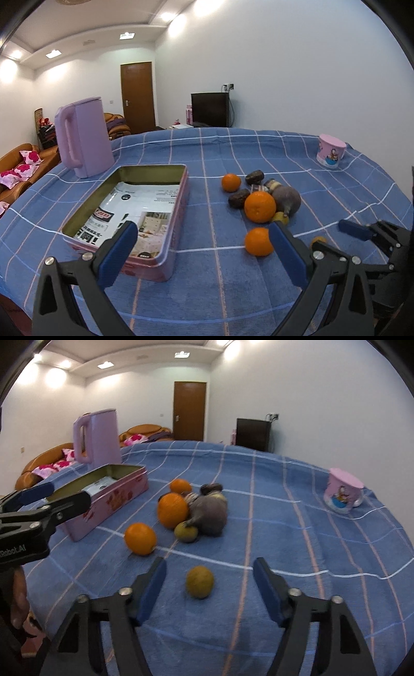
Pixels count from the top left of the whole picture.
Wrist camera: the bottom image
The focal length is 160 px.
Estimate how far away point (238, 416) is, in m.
2.161
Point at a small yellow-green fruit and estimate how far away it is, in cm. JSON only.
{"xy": [185, 531], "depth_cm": 18.3}
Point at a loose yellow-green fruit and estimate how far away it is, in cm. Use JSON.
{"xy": [200, 581], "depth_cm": 12.5}
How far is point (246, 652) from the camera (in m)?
0.088
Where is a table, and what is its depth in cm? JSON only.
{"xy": [310, 521], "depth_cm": 23.7}
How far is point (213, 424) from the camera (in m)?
3.368
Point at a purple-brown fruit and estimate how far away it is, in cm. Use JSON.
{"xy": [212, 512], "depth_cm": 18.4}
